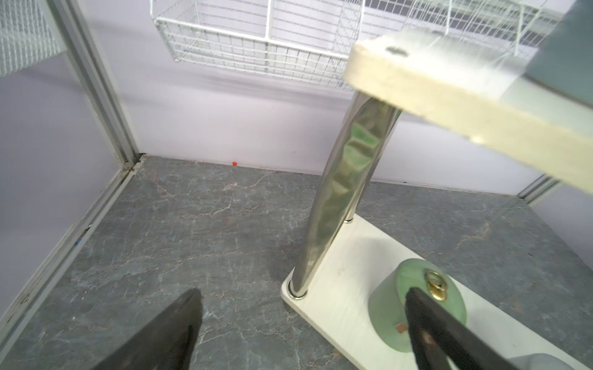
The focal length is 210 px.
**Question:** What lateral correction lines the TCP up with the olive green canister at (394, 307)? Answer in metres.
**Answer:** right: 0.109 m

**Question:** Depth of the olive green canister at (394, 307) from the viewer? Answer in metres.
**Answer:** ~0.236 m

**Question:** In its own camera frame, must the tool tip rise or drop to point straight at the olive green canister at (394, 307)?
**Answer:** down

